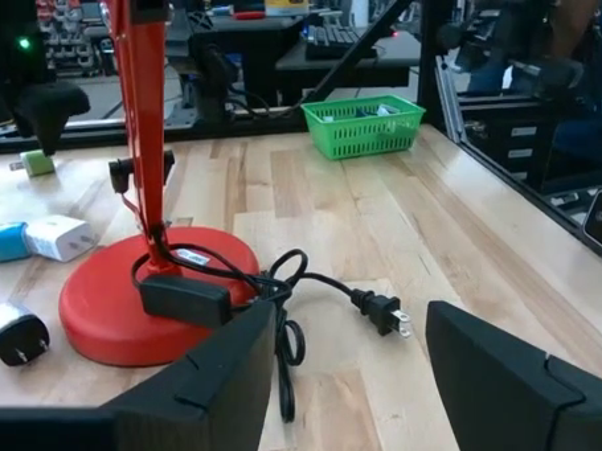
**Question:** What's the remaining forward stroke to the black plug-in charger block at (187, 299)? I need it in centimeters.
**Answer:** 14 centimeters in the pointing direction.

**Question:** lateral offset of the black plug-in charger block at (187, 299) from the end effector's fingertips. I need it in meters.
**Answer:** About 0.09 meters to the left.

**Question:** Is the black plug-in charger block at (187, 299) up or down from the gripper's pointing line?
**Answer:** Go down.

